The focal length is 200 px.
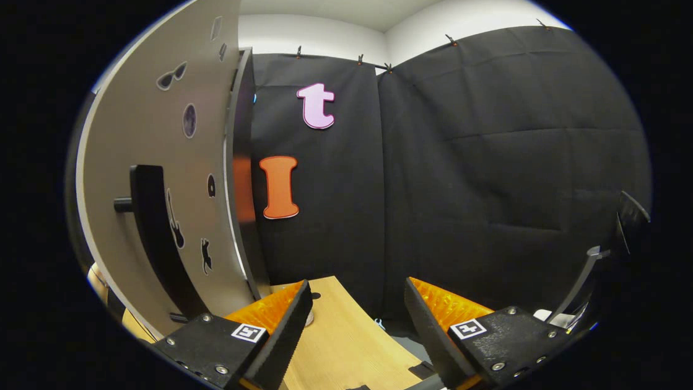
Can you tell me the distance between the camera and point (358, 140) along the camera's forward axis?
1.023 meters

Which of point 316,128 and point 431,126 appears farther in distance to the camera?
point 316,128

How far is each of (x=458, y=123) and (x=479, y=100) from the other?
0.152 meters

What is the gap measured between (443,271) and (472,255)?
7.37 inches

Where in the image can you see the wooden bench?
(341, 349)

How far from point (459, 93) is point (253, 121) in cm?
94.5

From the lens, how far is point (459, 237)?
2.259 feet

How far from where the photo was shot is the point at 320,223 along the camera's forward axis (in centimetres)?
98.7

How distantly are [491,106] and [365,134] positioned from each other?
68.1 centimetres

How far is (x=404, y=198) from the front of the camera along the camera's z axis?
3.286 ft

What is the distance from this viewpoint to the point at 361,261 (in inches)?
42.30

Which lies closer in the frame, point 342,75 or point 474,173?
point 474,173

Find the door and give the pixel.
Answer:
(155,199)

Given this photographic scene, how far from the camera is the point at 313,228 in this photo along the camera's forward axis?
3.205 ft

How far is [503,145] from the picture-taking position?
0.491 meters

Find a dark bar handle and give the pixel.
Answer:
(149, 230)

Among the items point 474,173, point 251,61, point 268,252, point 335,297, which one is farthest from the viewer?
point 268,252

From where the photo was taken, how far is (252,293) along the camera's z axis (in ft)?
1.335

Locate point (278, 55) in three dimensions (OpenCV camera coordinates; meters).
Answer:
(-0.402, -0.899, 0.803)

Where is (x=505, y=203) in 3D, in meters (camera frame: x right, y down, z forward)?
(0.538, 0.036, 0.508)
